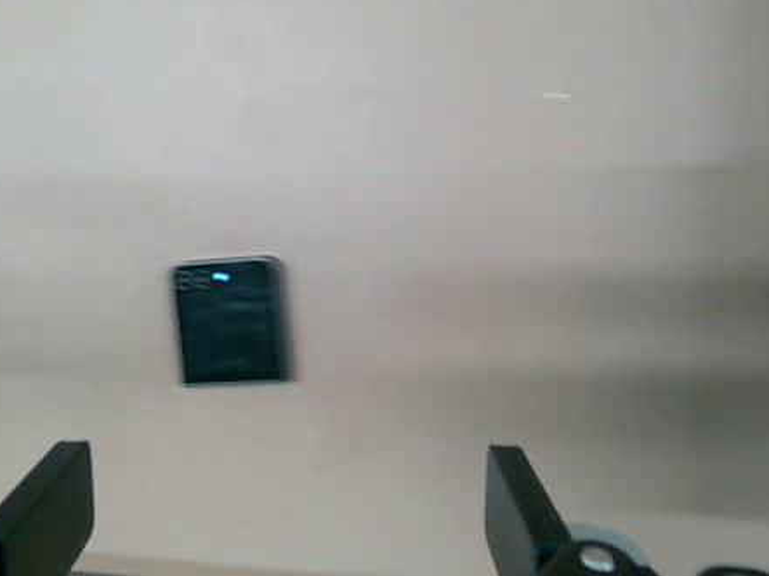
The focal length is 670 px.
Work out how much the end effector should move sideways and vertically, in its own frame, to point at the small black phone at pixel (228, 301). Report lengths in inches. 2.4 in to the left, 1.1 in down.
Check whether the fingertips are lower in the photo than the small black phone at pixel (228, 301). Yes.
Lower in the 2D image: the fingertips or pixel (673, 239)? The fingertips.
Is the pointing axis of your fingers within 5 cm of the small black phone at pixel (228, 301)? No.
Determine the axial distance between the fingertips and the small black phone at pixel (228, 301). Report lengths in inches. About 11.1 in.
